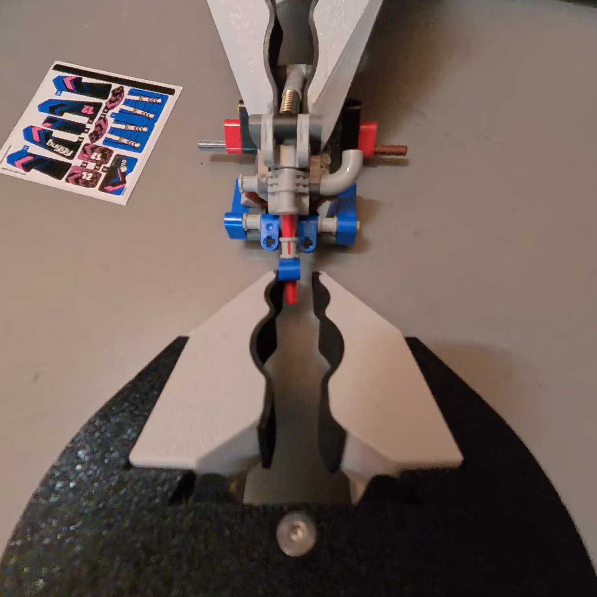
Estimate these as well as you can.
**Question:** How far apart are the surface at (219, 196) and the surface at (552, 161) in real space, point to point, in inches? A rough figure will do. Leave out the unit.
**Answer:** 7

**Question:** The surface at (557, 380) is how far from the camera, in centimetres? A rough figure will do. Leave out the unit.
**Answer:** 14

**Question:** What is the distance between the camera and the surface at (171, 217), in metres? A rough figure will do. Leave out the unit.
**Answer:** 0.17

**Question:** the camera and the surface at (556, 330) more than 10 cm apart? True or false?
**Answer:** True.

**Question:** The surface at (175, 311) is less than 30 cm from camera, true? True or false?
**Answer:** True.

